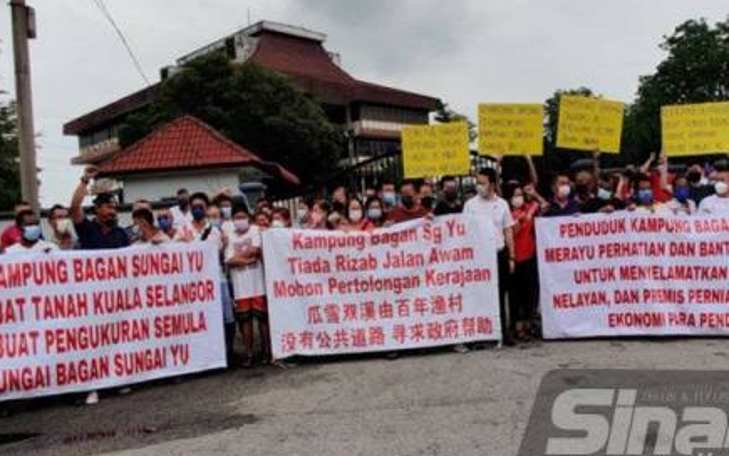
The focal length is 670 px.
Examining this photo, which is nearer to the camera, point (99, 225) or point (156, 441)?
point (156, 441)

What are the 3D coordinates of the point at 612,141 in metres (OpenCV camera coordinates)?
(3.14, -1.09, 8.65)

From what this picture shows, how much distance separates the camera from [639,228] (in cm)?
716

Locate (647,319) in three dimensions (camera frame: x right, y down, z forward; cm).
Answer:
(293, 95, 701)

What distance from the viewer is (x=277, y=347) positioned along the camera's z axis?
6780 mm

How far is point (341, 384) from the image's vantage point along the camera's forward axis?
19.1 feet

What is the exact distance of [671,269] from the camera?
7090mm

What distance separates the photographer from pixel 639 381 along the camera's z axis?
5297mm

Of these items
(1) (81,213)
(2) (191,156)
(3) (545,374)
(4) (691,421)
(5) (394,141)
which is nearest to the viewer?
(4) (691,421)

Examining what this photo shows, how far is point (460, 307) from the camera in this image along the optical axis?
7.02m

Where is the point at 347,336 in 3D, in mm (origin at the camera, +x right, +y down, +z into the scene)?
(-174, 1110, 6860)

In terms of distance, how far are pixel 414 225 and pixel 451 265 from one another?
0.57 meters

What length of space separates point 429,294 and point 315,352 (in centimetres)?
133

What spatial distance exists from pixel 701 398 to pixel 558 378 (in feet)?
3.51

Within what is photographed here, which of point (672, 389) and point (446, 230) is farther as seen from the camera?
point (446, 230)

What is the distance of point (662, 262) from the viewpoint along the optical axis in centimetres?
711

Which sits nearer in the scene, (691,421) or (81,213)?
(691,421)

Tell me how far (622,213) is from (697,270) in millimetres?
949

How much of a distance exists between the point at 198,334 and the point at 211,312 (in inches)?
10.2

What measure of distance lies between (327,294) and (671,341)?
3.53 meters

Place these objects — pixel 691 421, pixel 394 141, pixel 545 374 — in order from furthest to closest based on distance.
pixel 394 141
pixel 545 374
pixel 691 421

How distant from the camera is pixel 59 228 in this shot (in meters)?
7.35

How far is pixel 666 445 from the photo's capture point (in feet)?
12.9
